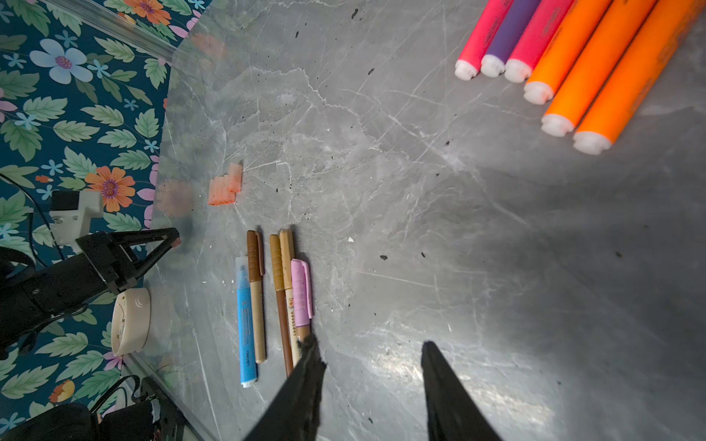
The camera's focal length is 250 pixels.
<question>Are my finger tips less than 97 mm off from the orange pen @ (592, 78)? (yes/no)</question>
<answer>no</answer>
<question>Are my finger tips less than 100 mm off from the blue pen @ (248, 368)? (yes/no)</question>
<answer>no</answer>
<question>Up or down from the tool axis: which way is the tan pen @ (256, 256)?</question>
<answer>down</answer>
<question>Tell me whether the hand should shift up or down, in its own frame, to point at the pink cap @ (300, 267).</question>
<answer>down</answer>
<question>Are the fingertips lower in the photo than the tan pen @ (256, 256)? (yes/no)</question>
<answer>yes</answer>
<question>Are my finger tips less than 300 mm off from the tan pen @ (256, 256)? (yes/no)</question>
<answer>yes</answer>
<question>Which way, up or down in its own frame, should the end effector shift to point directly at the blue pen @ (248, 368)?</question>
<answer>down</answer>
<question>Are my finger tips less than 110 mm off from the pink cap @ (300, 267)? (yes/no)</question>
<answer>no</answer>
